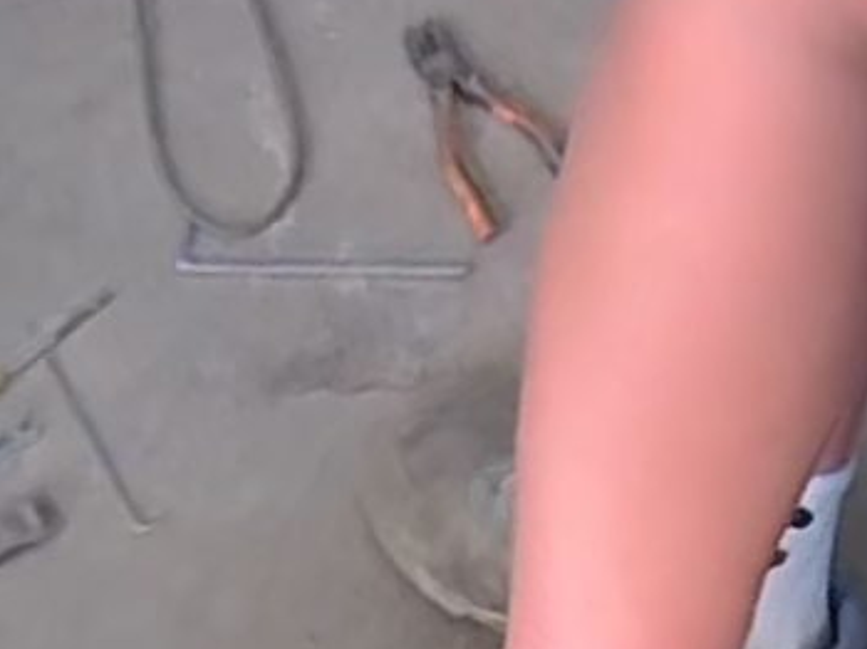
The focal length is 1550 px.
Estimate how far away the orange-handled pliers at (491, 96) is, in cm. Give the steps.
Edge pixels: (403, 31), (502, 230)
Real size parallel to the image plane ≈ 15.1 cm
Apparent size = √((502 - 403)² + (230 - 31)²) = 222 px
Distance from the camera = focal length · real size / apparent size = 1550 · 15.1 / 222 = 105.4 cm
